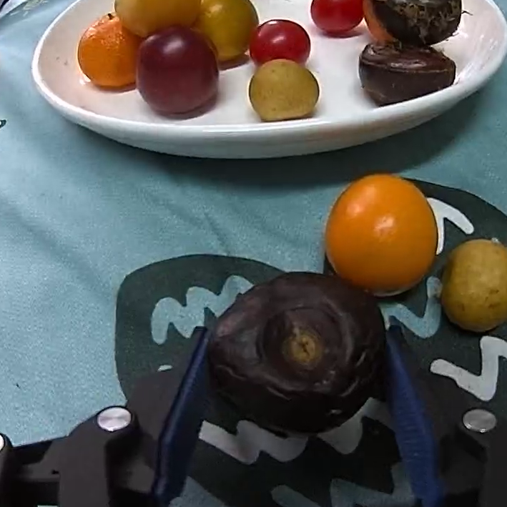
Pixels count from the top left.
From the camera's view, does the small yellow-brown fruit near [483, 284] sit to the right or to the left of the orange fruit near [381, 232]?
right
Is the width of the orange fruit near [381, 232] under 1 centimeter? (Y/N)
N
Which way along the image's horizontal axis does the orange fruit near [381, 232] need to go to meet the dark plum near [176, 71]? Reply with left or right.
left
In this photo, which way must the dark plum near [176, 71] travel vertically to reach the small yellow-brown fruit near [483, 284]: up or down?
down
